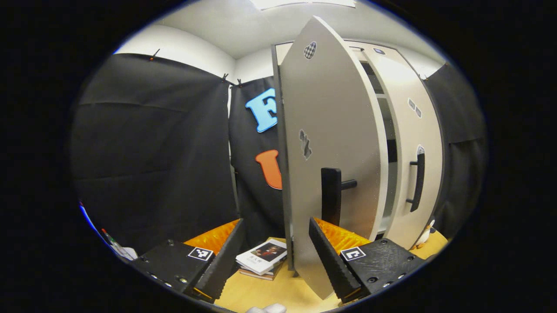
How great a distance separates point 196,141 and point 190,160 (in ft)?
0.44

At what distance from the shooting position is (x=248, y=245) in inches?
38.88

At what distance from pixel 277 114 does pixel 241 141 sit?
27.46 inches

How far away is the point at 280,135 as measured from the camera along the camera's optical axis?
13.09 inches

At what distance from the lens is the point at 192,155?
70.2 cm

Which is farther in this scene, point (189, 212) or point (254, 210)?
point (254, 210)

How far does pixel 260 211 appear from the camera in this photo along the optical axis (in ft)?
3.15

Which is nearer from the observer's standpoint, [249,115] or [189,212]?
[189,212]

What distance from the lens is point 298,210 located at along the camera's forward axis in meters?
0.30

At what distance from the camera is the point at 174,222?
537mm

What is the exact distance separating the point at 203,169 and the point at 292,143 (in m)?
0.68

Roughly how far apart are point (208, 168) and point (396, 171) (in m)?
1.04

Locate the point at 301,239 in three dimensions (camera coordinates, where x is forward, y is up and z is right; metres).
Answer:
(0.291, -0.231, 0.060)

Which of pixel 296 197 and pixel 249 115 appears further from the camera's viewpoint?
pixel 249 115

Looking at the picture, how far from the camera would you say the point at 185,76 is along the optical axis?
1.863 ft

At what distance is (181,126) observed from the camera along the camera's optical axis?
2.057 feet

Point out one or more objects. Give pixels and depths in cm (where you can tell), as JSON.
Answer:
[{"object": "books", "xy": [263, 258], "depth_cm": 46.0}, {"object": "handle", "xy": [331, 196]}]

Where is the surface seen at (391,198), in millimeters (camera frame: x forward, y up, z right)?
(460, -210, 531)
